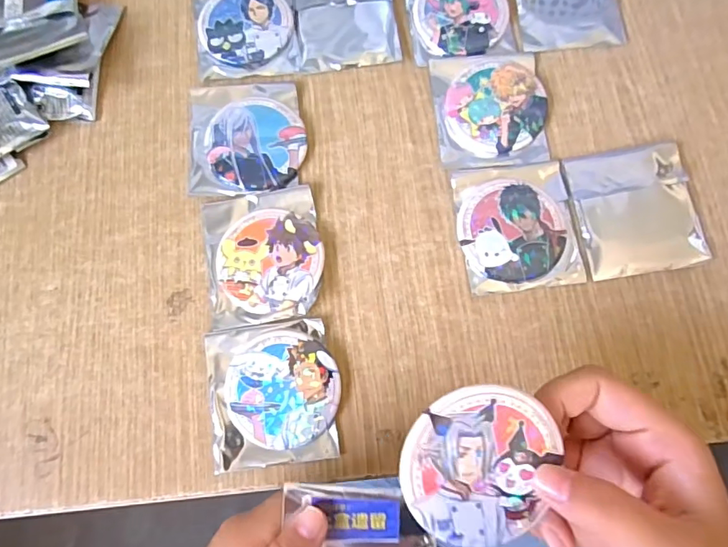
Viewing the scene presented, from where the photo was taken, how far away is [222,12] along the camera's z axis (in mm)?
331

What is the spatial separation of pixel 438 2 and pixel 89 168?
0.845 ft

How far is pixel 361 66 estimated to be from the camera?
33.1 centimetres

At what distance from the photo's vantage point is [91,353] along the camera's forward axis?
0.28 metres

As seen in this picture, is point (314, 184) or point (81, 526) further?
point (81, 526)

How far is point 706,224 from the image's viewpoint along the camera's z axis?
1.020 ft

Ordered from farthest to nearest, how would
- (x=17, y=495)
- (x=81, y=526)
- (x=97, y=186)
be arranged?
(x=81, y=526) → (x=97, y=186) → (x=17, y=495)

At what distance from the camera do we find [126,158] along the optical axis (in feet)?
1.02

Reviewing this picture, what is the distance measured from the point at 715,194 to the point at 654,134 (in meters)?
0.05

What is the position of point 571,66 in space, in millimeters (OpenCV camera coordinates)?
(138, -138, 337)

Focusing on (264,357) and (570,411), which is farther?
(264,357)

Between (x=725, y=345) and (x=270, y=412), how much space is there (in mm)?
262

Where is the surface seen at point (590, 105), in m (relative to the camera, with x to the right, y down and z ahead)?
(0.147, -0.110, 0.331)

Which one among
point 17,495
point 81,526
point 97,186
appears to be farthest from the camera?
point 81,526

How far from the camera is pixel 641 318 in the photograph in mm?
295

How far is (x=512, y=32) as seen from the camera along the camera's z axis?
0.34 m

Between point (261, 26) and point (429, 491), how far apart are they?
0.30 meters

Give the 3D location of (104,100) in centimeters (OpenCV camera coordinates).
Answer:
(-17.3, -11.5, 32.0)

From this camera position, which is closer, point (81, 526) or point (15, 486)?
point (15, 486)

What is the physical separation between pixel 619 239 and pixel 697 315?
0.06 metres

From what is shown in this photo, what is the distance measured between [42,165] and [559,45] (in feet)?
1.15

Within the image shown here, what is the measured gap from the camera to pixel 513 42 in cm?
33.9

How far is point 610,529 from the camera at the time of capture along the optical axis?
175 millimetres
